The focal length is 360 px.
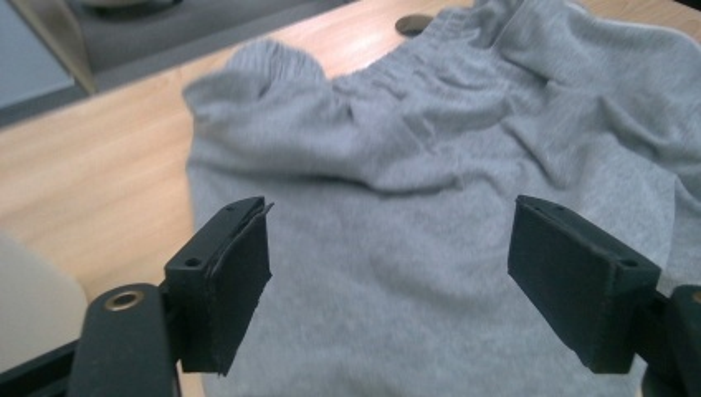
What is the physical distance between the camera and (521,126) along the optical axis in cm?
26.6

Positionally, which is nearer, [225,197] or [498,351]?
[498,351]

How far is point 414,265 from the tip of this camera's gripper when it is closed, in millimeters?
107

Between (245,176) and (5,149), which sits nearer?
(245,176)

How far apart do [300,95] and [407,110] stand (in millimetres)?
79

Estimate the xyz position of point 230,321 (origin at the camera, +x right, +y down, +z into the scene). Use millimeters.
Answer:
(-25, 25, 73)

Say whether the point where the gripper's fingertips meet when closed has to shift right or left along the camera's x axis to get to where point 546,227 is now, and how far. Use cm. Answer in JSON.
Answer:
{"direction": "right", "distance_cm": 3.6}

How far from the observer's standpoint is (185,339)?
6.7cm

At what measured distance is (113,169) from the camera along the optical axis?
0.924 feet

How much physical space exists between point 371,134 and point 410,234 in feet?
0.24

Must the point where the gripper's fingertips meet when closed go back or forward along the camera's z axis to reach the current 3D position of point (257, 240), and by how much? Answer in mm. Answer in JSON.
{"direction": "back", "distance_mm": 26}

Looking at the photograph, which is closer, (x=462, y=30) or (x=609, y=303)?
(x=609, y=303)

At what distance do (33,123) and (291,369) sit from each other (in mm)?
326

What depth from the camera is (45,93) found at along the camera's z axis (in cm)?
119.8

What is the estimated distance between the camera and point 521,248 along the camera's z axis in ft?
0.31

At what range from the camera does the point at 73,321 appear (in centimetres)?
19.6

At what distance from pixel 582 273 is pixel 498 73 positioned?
0.27 meters

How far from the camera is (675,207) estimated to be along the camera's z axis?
0.727 ft

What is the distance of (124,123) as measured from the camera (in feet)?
1.02

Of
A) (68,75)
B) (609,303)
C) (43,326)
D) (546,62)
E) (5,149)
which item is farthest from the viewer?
(68,75)

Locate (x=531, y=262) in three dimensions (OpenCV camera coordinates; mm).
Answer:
(45, 16, 90)

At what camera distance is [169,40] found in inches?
57.12

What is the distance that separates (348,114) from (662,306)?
0.22 m

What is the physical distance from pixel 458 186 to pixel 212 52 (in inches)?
56.08

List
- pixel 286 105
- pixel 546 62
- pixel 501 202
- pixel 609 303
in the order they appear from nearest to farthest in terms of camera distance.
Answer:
pixel 609 303 → pixel 501 202 → pixel 286 105 → pixel 546 62

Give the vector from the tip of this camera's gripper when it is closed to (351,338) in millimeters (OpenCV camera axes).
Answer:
(-10, 66, 75)

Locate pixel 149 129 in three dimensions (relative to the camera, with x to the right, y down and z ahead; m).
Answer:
(-0.173, -0.059, 0.305)
